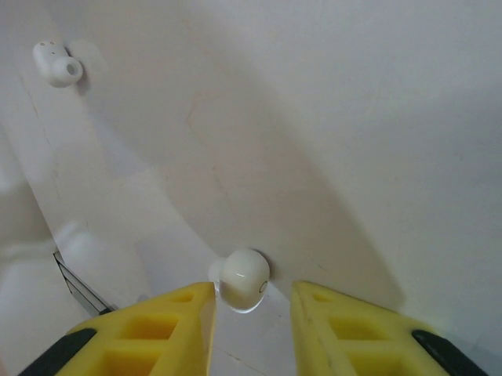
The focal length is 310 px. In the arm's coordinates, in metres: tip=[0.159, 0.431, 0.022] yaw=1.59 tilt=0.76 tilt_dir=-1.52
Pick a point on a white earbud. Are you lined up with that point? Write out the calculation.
White earbud: at (61, 70)
Spot straight below the gripper: (253, 298)
Offset right in the image ≈ -0.120 m
Offset up in the image ≈ 0.055 m
Image right, in the arm's axes = (cos(yaw), sin(yaw)) = (cos(1.59), sin(1.59)) = (-0.019, 1.000)
Image up, in the arm's axes = (-sin(yaw), cos(yaw)) = (-1.000, -0.019)
Move = offset right × image right + offset up × image up = -0.120 × (-0.019, 1.000) + 0.055 × (-1.000, -0.019) = (-0.053, -0.121) m
New position = tip + move = (0.159, 0.431) + (-0.053, -0.121) = (0.106, 0.310) m
Distance to move = √((-0.053)² + (-0.121)²) = 0.132 m
Lined up (within 0.02 m)? 0.132 ≥ 0.02, so no
